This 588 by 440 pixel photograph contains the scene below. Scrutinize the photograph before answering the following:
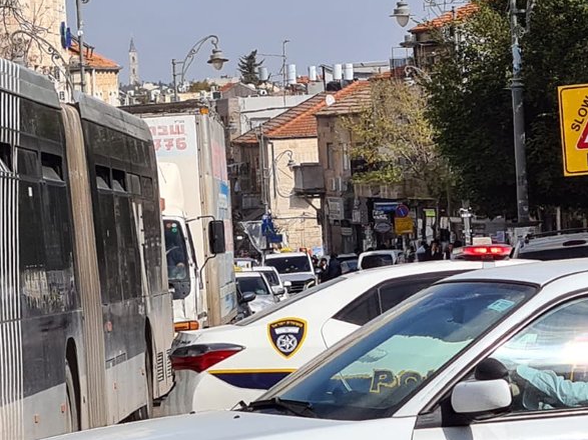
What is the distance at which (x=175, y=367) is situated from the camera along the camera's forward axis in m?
11.2

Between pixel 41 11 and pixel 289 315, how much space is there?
150ft

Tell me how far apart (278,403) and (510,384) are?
0.93 metres

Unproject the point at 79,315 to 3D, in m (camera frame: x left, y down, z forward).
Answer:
(1.81, 0.81, 14.53)

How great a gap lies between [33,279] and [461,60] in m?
43.7

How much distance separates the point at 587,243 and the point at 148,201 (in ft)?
16.7

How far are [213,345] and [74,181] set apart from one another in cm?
427

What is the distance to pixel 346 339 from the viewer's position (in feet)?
23.5

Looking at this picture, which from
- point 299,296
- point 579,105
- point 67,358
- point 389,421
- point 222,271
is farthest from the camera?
point 222,271

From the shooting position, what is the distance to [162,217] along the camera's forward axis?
24.3m

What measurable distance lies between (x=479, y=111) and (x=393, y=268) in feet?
143

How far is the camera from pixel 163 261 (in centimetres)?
2099

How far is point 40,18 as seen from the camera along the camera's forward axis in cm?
5593

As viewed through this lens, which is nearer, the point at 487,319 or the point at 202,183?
the point at 487,319

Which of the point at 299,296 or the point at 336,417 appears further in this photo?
the point at 299,296

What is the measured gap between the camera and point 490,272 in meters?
6.89

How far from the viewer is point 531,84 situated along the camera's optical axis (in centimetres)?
5022

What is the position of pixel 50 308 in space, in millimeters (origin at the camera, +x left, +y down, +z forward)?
(1884, 687, 13339)

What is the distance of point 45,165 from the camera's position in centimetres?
1380

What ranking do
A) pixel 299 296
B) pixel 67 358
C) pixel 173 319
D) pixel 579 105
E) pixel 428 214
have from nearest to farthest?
pixel 299 296, pixel 67 358, pixel 579 105, pixel 173 319, pixel 428 214

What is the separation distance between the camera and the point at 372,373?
6538 mm

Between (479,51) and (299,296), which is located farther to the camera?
(479,51)

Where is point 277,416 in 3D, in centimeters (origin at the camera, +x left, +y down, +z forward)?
(6, 72, 635)
